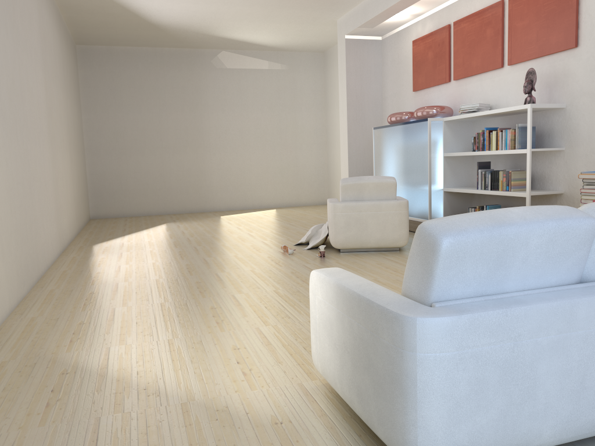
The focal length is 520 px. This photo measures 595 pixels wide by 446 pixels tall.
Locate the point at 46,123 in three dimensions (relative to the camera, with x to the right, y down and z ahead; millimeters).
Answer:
(-2962, -1175, 6074)

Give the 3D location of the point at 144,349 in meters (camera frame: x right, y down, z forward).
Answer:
(-0.88, 0.73, 2.98)

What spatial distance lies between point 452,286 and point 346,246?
13.6 ft

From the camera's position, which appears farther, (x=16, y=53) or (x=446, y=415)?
(x=16, y=53)

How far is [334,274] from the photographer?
7.01 feet

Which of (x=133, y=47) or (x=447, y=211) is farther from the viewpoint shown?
(x=133, y=47)

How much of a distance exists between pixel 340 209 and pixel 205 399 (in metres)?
3.66

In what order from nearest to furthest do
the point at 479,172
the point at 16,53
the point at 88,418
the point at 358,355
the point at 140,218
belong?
the point at 358,355, the point at 88,418, the point at 16,53, the point at 479,172, the point at 140,218

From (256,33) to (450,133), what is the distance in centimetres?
498

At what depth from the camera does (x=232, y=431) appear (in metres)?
2.02

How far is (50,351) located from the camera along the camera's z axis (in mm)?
3003

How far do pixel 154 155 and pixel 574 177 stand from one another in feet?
27.6

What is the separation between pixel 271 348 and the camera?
2913mm

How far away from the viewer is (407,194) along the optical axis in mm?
7423

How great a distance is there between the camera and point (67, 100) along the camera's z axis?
829 cm

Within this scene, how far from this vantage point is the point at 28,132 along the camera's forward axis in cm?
497

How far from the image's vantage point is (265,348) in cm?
291

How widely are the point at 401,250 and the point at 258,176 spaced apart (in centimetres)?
655

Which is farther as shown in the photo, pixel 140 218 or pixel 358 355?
pixel 140 218

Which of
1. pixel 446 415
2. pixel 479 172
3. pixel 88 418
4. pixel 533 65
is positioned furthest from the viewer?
pixel 479 172

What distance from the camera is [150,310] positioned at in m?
3.77

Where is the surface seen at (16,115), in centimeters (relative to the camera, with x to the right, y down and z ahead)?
(-246, -94, 451)

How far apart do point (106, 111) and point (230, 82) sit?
8.97 feet
